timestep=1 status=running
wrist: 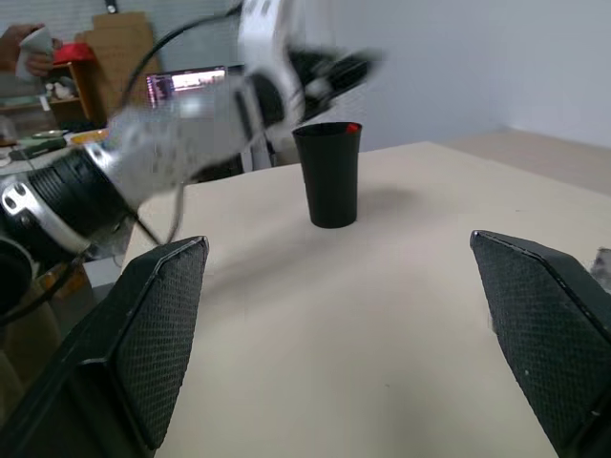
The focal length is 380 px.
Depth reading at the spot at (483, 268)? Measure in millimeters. 96 mm
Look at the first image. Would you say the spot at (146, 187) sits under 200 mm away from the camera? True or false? False
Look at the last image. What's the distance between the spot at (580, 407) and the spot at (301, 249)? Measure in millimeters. 352 mm
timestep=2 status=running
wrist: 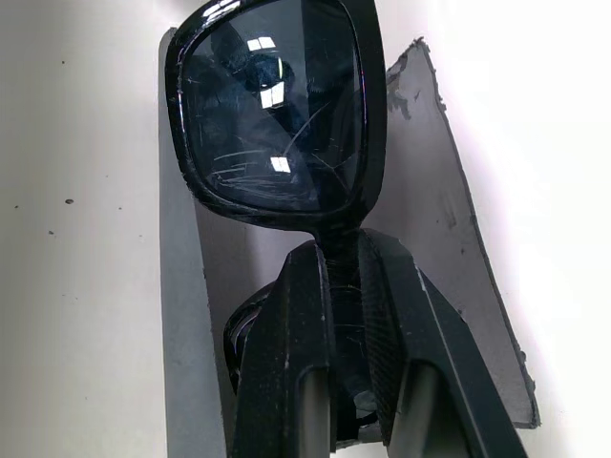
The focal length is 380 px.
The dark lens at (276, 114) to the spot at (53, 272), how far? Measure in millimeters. 109 mm
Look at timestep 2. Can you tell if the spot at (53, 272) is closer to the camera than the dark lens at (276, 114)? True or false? False
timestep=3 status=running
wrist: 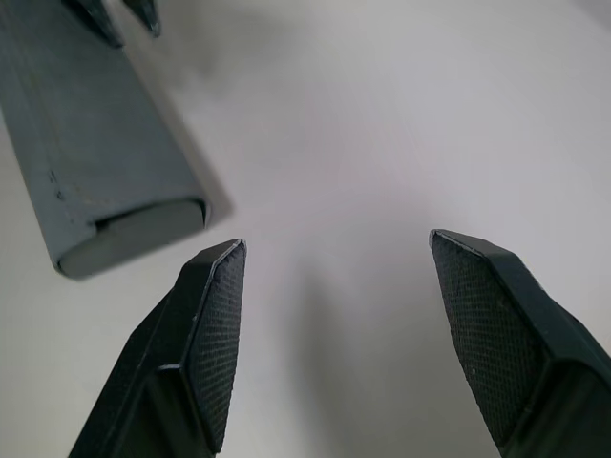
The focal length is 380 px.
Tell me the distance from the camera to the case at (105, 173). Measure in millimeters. 152 mm
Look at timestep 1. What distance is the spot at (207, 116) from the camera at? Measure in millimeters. 282 mm
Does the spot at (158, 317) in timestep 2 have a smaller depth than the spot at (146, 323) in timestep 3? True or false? False
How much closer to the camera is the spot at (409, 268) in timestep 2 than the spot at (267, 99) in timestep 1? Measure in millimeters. 237 mm
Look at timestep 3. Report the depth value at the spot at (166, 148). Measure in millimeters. 173 mm
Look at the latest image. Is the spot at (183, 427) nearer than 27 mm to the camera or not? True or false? False
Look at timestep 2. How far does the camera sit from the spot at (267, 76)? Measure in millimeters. 93 mm
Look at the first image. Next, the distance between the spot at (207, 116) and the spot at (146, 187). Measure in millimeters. 70 mm
